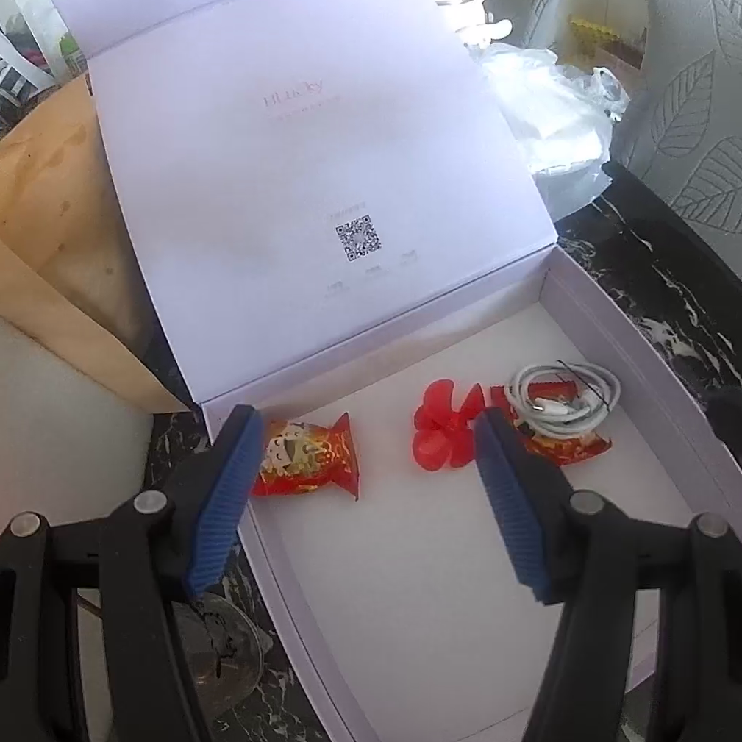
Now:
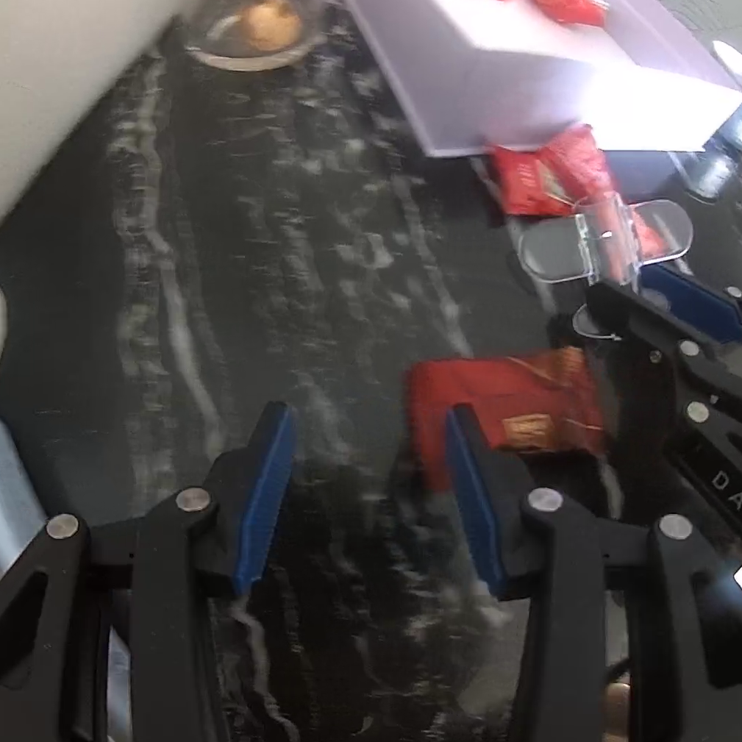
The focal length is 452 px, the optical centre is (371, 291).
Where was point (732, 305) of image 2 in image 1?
moved
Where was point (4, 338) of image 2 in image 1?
out of view
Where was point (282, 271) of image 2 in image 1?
out of view
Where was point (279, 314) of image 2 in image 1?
out of view
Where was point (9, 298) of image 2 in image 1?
out of view
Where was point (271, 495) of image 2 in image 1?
on the gripper
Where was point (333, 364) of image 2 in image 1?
out of view
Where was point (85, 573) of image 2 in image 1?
on the gripper
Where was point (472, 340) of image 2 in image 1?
out of view
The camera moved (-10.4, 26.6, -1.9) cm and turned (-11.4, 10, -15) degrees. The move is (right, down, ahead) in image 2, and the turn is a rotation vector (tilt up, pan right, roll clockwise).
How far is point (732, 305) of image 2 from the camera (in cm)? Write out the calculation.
In image 1: it moved, so can't triangulate
Depth ≈ 13.2 cm
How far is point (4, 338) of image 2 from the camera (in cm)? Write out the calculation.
In image 1: out of view, so can't triangulate
Depth ≈ 12.6 cm
